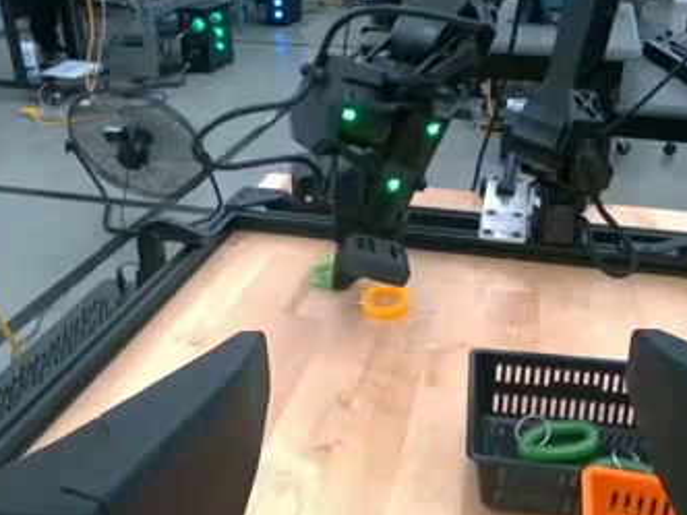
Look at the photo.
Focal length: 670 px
**Question:** From where this photo was taken, how far away is pixel (224, 509)?
A) 0.2m
B) 0.1m
**Answer:** B)

**Question:** Which object, pixel (36, 195) or pixel (131, 356), has more distance to the camera?
A) pixel (36, 195)
B) pixel (131, 356)
**Answer:** A)

**Question:** What is the distance between the camera and pixel (199, 180)?
A) 2.7m
B) 5.8m
**Answer:** A)

**Question:** Pixel (131, 356) to pixel (181, 75), how far?
A) 2.2m
B) 1.1m
C) 4.4m
**Answer:** C)

